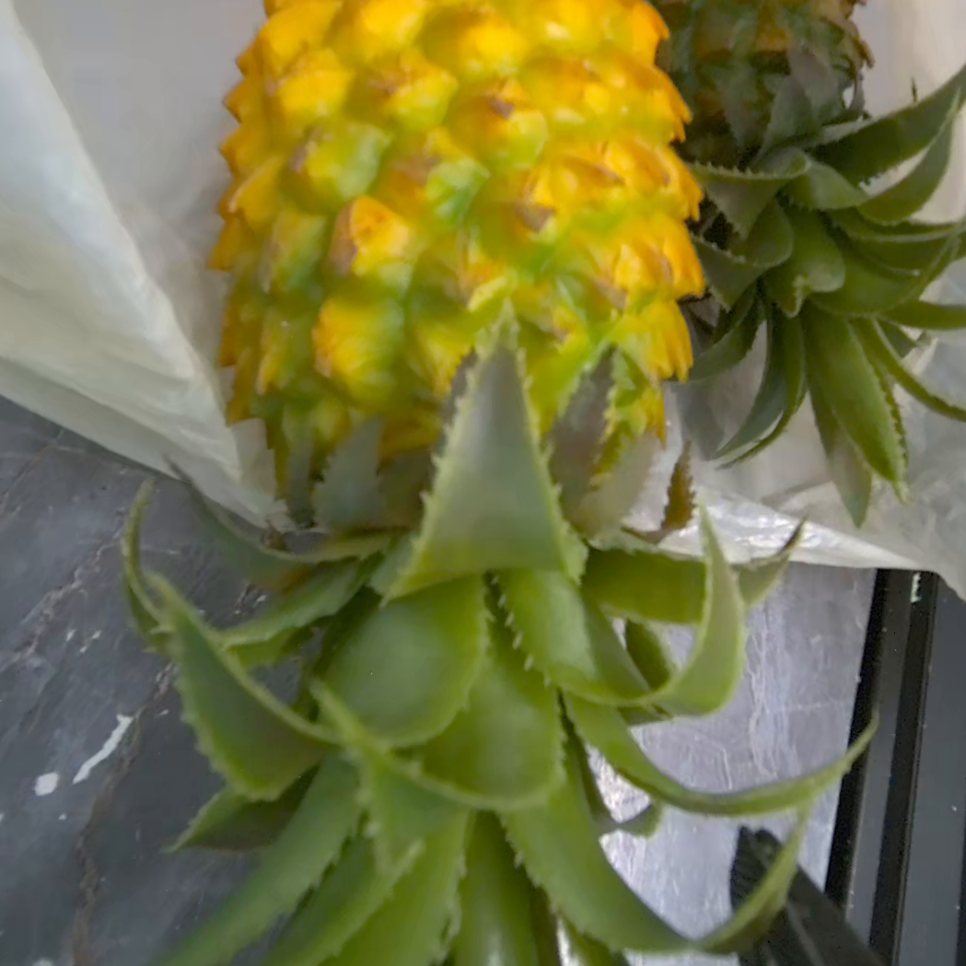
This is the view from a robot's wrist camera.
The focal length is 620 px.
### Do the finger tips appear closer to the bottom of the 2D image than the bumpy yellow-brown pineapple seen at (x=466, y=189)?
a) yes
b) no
a)

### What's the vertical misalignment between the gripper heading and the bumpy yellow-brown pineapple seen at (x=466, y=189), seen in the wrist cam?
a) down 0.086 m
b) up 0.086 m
b)

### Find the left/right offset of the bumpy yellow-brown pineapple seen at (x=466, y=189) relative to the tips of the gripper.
left 0.014 m

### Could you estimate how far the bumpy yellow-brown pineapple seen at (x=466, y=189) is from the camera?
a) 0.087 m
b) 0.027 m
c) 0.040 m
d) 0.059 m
a)

